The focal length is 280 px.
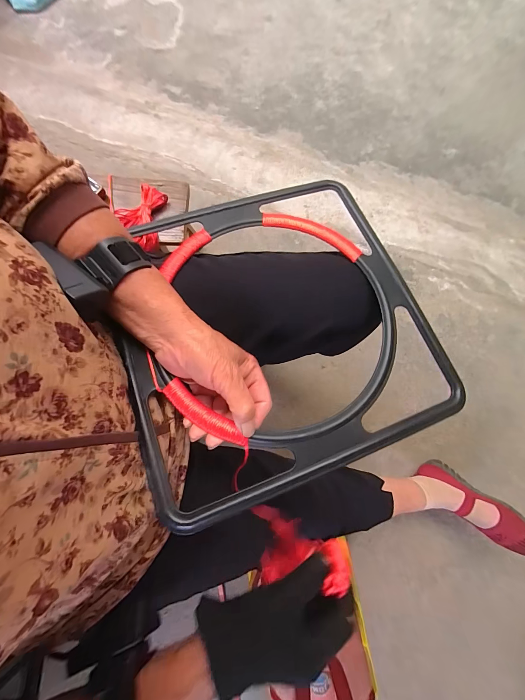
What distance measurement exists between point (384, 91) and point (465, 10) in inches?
17.85

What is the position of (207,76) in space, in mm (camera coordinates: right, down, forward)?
(-207, -1022, 1046)

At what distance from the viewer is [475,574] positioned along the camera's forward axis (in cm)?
73.7

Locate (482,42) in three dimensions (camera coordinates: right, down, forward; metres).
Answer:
(0.811, -1.132, 1.030)

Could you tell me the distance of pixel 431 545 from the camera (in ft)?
2.409

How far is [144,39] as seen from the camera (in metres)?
1.133

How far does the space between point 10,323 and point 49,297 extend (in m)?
0.032

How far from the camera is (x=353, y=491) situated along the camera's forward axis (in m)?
0.548

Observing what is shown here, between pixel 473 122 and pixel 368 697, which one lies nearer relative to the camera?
pixel 368 697

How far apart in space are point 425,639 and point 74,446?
38.75 inches

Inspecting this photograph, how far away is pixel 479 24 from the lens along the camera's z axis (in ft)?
3.369

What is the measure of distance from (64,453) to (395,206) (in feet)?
3.531

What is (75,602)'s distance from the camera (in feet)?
0.785

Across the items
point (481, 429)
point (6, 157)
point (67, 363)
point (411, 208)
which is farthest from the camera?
point (411, 208)

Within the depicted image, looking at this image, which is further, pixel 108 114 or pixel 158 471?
pixel 108 114

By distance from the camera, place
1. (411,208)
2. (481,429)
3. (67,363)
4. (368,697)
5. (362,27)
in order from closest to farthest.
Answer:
(67,363) → (368,697) → (481,429) → (411,208) → (362,27)

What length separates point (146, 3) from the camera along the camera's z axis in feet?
3.790

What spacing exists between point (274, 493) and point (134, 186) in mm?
627

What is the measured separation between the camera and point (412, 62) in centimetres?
97.5

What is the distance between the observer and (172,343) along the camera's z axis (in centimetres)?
24.8

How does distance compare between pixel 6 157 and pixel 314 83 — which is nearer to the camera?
pixel 6 157

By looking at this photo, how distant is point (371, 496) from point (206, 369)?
0.508 meters

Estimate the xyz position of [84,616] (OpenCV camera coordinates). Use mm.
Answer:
(-170, 255, 267)
